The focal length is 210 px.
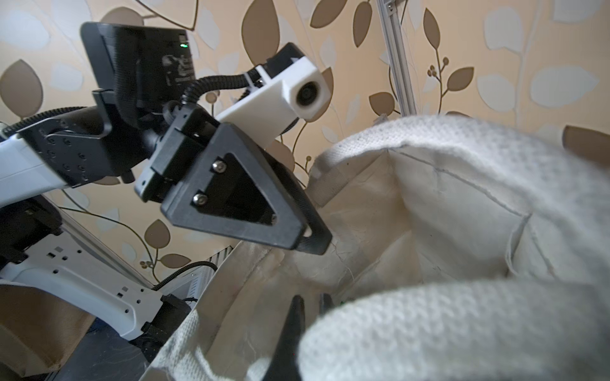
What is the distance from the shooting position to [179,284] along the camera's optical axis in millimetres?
695

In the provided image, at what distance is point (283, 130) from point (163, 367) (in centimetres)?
20.0

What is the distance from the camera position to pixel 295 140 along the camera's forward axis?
66.1 cm

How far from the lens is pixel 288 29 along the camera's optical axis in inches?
21.64

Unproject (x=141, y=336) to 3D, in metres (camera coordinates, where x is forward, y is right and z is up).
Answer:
(0.352, -0.283, -0.234)

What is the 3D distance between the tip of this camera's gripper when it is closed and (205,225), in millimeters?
72

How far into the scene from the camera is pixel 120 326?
1.122 ft

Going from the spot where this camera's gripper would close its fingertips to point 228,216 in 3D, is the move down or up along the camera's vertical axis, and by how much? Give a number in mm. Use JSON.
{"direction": "up", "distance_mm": 31}

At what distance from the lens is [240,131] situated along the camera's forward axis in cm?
13.5

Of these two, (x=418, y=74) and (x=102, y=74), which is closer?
(x=102, y=74)

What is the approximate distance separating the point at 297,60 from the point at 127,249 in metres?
0.803

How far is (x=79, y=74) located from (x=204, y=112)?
1.986ft

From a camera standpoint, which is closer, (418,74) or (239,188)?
(239,188)

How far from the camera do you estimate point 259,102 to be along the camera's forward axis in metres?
0.159

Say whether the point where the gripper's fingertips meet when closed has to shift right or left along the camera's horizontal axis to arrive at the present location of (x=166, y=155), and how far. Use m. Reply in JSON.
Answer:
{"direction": "left", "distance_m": 0.086}

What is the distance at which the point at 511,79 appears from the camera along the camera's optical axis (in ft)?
1.287

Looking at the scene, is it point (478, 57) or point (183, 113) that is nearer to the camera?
point (183, 113)

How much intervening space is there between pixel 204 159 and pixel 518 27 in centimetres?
51.0

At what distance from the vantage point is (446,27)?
46.5 centimetres

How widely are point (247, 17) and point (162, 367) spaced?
628mm

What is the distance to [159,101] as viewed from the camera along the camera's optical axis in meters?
0.168

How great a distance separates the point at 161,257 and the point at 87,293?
0.421 meters

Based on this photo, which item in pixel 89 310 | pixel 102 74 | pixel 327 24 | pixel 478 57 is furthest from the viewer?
pixel 327 24

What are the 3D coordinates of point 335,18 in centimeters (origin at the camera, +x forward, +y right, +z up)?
(56.7, 6.1, 41.5)

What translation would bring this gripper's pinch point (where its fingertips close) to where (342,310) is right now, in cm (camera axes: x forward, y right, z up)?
(-3.5, 0.9, 1.8)

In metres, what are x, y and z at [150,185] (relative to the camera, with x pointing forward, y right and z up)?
(0.125, -0.095, 0.000)

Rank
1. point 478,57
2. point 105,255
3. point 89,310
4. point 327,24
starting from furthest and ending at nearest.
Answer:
point 105,255 → point 327,24 → point 478,57 → point 89,310
